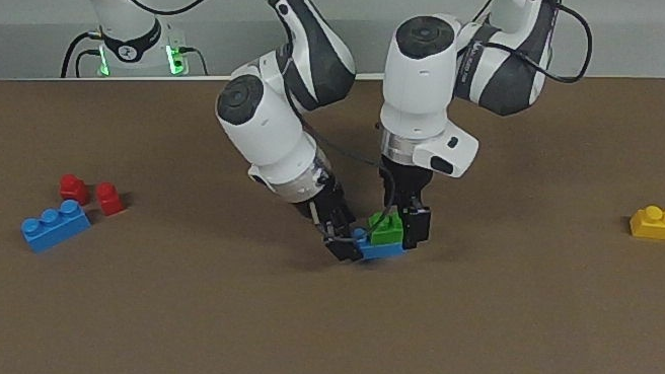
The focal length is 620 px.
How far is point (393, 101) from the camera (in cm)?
76.9
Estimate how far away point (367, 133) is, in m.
1.168
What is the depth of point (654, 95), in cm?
122.7
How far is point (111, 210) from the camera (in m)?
1.044
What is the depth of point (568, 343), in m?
0.925
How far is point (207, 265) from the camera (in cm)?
99.3
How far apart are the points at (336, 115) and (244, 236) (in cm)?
31.7
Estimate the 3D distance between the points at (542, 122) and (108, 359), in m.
0.860
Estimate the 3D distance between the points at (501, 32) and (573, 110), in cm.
49.8
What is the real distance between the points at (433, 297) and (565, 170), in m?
0.355
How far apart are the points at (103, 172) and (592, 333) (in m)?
0.846
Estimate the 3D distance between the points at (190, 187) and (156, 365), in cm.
31.9
